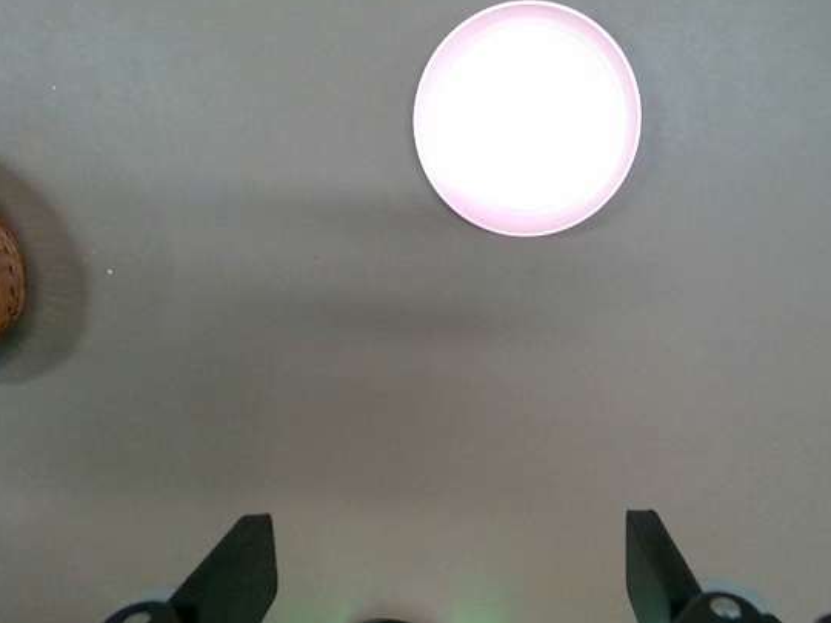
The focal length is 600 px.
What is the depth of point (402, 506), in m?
0.658
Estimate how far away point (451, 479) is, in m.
0.644
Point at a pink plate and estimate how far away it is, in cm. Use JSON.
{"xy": [528, 96], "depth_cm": 52.3}
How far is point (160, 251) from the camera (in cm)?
59.6
